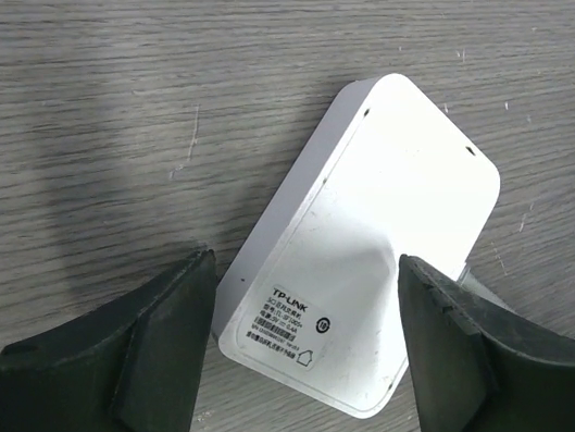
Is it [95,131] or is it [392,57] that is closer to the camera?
[95,131]

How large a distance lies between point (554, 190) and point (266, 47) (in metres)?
0.157

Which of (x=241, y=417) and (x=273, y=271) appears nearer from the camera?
(x=273, y=271)

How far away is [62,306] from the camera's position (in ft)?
0.452

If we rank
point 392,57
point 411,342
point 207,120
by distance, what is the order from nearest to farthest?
point 411,342 → point 207,120 → point 392,57

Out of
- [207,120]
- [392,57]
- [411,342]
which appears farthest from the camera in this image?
[392,57]

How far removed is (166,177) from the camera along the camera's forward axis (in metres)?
0.145

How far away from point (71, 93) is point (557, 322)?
239 mm

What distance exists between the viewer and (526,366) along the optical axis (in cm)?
6.0

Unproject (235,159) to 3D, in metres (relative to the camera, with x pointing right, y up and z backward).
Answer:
(-0.017, 0.018, -0.153)

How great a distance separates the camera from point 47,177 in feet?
0.432

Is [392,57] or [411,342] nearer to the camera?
[411,342]

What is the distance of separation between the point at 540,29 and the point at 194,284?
0.187 m

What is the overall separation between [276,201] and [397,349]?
0.066 metres

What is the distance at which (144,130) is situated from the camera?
0.140 meters

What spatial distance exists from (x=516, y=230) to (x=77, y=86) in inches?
7.36

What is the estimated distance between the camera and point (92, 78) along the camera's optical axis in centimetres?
13.3

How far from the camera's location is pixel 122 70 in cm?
13.6

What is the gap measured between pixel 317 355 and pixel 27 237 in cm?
9.1

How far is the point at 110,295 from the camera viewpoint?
0.468ft

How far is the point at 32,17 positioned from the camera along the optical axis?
125 millimetres

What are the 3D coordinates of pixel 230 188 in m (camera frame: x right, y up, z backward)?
(-0.018, 0.009, -0.153)

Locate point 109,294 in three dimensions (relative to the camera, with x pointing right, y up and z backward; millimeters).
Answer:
(-53, -23, -143)
